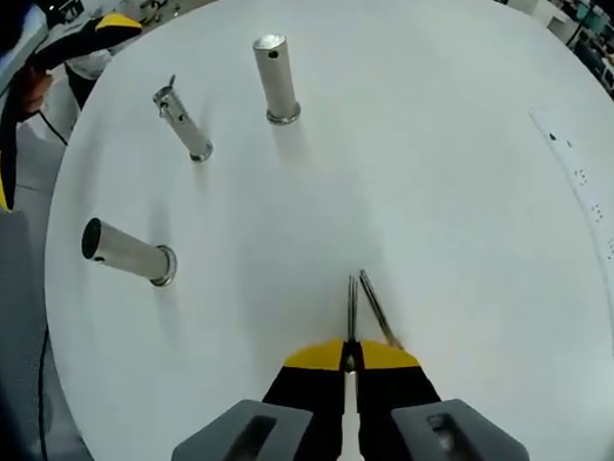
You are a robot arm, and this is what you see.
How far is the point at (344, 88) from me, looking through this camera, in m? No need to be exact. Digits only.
0.18
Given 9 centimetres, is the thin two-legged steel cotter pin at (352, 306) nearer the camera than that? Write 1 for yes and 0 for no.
0
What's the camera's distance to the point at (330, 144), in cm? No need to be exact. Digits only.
16
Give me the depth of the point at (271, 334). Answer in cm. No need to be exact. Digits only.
13
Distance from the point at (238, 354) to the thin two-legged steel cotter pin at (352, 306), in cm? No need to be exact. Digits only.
7
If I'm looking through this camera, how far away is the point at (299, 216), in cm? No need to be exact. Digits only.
15
